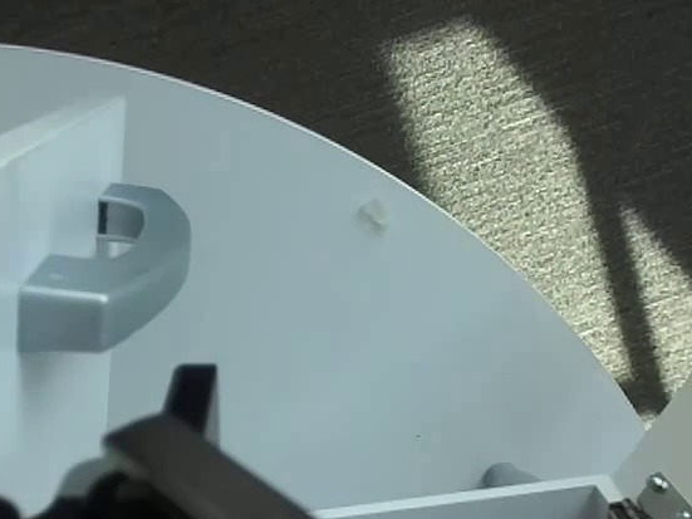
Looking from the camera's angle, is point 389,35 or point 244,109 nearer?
point 244,109

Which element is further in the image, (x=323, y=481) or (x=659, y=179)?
(x=659, y=179)

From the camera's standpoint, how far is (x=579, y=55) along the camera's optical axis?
1237 mm

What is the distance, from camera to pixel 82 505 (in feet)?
0.36

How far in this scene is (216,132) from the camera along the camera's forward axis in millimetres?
490

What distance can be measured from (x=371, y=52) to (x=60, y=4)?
1.311ft

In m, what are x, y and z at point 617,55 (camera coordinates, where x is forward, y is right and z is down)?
(1.242, 0.357, -0.269)

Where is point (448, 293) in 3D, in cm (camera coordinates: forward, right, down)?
(52.4, 5.8, 1.9)

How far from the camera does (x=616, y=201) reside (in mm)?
1302

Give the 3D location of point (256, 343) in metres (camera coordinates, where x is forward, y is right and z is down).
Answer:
(0.512, -0.050, 0.047)

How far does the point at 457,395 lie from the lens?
535 millimetres

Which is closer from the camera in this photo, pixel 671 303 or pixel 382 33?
pixel 382 33

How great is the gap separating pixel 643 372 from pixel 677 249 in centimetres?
19.1

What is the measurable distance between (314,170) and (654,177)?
0.91m

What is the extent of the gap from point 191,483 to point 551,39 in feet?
3.95

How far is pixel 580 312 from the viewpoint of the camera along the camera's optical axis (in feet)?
4.41

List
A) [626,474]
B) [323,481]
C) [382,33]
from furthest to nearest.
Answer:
1. [382,33]
2. [323,481]
3. [626,474]

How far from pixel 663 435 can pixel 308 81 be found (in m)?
0.83

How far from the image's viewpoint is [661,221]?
51.86 inches

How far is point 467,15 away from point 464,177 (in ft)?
0.70

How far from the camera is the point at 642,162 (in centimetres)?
128.8

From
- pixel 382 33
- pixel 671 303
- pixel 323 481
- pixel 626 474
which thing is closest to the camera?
pixel 626 474

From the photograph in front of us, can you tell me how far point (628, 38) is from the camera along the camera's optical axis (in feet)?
4.06
